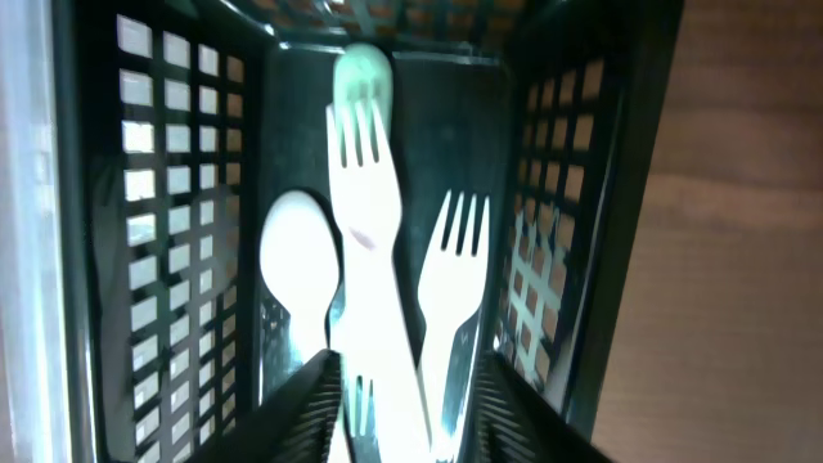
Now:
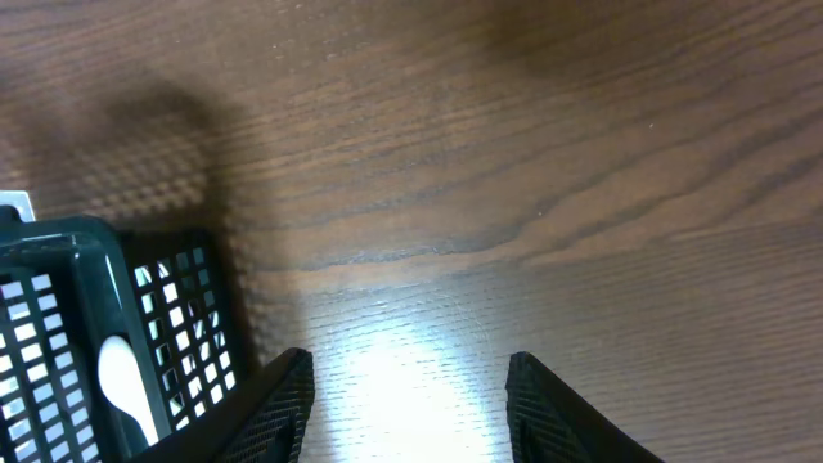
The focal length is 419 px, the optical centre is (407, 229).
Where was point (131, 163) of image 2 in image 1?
out of view
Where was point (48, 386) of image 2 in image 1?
[212, 239]
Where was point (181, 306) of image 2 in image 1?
[547, 163]
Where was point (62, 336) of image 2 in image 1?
[235, 168]
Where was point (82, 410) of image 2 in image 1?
[230, 291]
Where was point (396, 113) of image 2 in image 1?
out of view
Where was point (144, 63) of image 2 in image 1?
out of view
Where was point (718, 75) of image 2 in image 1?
out of view
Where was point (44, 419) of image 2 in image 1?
[201, 290]
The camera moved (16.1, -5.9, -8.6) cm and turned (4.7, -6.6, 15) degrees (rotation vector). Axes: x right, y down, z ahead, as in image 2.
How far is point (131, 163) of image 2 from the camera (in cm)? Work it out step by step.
Match in image 1: out of view, so can't triangulate
Depth by eye ≈ 25.2 cm
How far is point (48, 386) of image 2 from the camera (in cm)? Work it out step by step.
Match in image 1: (212, 239)
Lens distortion: small
With the camera's turn undone = (212, 239) rotated by (-4.7, 6.6, -15) degrees = (279, 314)
Disparity in x = 279 − 48 = 231 px
Pixels from centre = 279 − 407 = -128 px
Depth = (focal length × move right − pixels from centre × move ahead) ÷ disparity = (419 × 16.1 − (-128) × (-8.6)) ÷ 231 = (6745.9 − 1100.8) ÷ 231 = 5645.1 ÷ 231 = 24.4 cm
